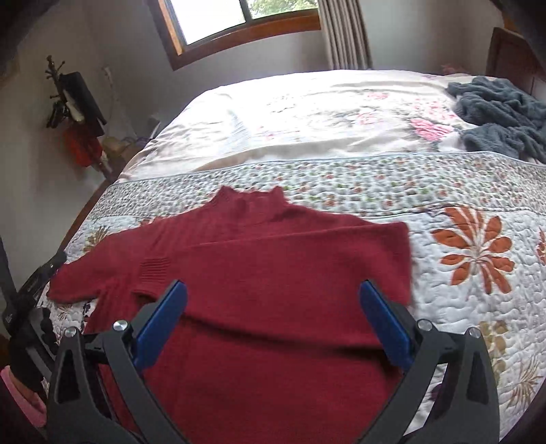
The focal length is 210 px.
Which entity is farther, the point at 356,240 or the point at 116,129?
the point at 116,129

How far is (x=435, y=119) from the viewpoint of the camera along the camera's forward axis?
416 millimetres

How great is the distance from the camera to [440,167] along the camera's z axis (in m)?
0.295

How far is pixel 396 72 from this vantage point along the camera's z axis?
757 mm

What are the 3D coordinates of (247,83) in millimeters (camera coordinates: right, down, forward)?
(-146, -795, 986)

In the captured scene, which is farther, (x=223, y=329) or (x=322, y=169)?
(x=322, y=169)

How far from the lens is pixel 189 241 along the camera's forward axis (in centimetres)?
33.4

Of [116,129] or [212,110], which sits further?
[116,129]

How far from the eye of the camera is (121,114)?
176.5 centimetres

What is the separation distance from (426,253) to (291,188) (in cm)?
25.8

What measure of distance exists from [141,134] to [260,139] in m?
2.313

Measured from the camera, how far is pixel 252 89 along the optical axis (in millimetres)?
908

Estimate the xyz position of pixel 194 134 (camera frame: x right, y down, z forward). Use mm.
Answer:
(-308, -347, 719)

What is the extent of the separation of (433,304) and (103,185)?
257.2 centimetres

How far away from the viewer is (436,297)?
0.176 meters

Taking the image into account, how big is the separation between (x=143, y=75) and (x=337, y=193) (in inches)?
94.09

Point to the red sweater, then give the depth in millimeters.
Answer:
(266, 273), 261 millimeters

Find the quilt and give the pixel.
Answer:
(516, 336)

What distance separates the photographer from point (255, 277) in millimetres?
262
